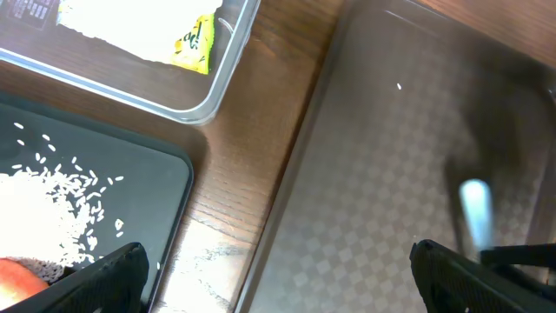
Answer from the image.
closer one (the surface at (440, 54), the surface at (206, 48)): The surface at (206, 48)
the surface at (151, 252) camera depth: 9.8 inches
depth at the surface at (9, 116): 9.4 inches
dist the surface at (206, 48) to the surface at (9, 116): 7.0 inches
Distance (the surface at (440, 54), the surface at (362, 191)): 6.9 inches
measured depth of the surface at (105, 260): 3.0 inches
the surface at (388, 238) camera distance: 11.2 inches
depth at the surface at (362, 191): 11.2 inches
